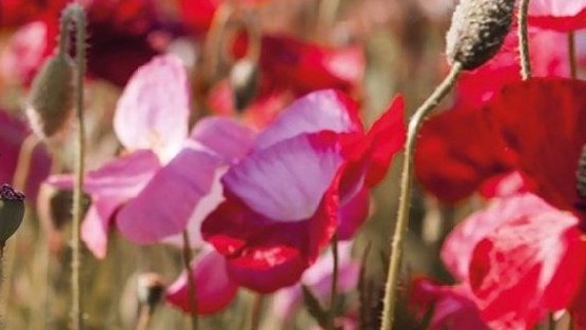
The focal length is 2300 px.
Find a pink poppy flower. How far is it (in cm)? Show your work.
Position in the image: (301, 188)
Opposite edges: (228, 270), (397, 95)
Size in pixels = sqrt((397 - 228)^2 + (270 - 95)^2) = 243 px
Actual size: about 5.4 cm
Depth = focal length * actual size / size in pixels = 2300 * 5.4 / 243 = 51.1 cm
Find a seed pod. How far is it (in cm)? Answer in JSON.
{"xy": [482, 19], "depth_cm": 44.7}
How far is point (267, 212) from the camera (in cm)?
51.2
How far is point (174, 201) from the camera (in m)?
0.538
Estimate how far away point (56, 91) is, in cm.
55.2
